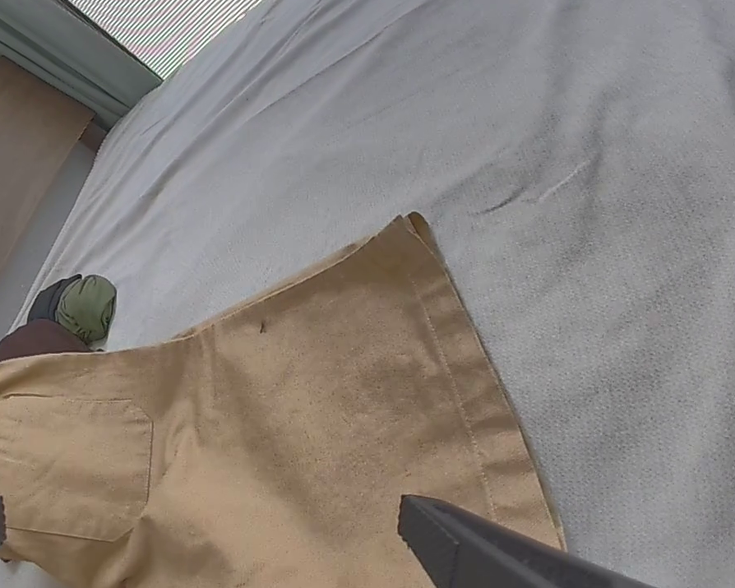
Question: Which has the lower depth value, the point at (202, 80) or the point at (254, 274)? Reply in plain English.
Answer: The point at (254, 274) is nearer the lens.

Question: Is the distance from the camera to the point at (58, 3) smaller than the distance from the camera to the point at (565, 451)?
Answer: Nope

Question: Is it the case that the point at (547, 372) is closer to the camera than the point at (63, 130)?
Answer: Yep

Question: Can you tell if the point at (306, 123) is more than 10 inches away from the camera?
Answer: Yep

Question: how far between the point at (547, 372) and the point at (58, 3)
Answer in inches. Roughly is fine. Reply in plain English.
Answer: About 58 inches.

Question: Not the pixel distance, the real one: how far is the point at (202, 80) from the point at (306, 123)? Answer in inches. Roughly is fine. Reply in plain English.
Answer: About 22 inches.

